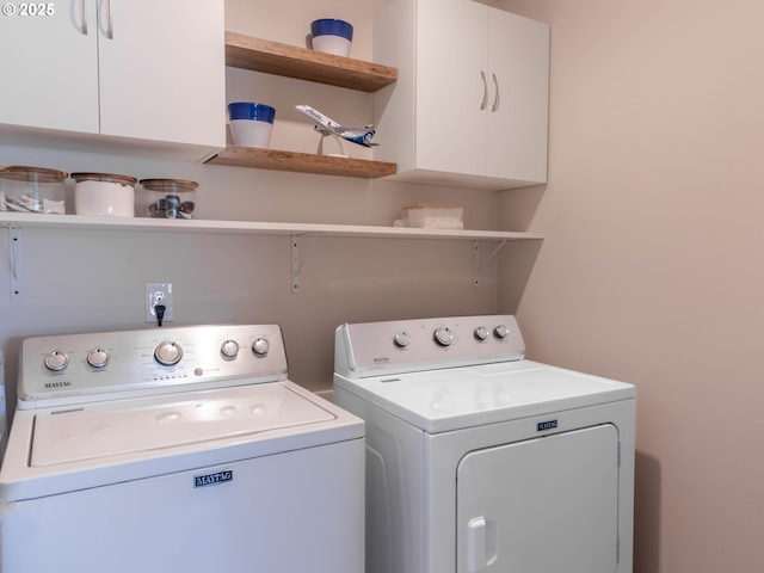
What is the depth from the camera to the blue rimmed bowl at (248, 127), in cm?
176.2
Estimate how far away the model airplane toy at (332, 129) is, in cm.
194.5
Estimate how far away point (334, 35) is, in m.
1.918
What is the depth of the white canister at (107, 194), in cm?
150.1
